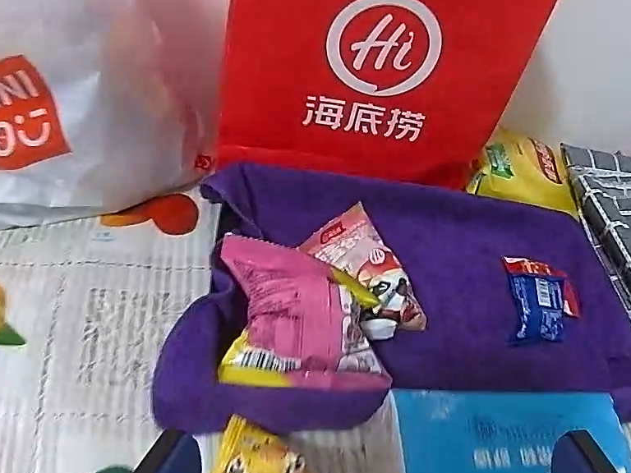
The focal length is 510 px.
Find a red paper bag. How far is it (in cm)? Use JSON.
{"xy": [388, 13], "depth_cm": 31.1}
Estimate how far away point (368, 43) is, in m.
0.328
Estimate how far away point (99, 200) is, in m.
0.342
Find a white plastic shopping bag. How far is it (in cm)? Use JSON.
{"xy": [5, 43], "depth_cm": 20.7}
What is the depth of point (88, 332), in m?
0.293
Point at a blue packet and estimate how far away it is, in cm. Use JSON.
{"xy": [539, 295], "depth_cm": 38.7}
